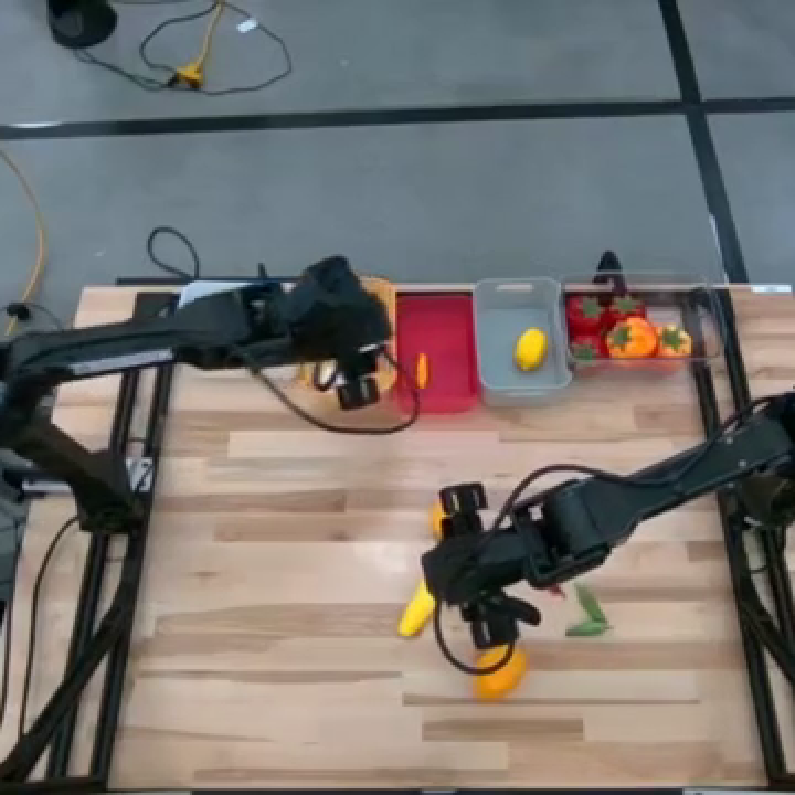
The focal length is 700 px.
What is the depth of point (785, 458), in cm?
62.1
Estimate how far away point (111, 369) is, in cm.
68.9
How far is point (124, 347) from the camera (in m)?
0.678
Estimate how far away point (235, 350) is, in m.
0.700
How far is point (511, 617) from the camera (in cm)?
77.3
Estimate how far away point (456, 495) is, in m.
0.789
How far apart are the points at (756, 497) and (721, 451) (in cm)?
30.9
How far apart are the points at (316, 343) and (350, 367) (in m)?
0.080
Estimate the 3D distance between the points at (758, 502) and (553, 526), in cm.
38.2
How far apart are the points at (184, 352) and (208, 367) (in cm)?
3.0
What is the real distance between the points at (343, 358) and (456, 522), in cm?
23.9
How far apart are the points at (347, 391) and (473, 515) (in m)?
0.211
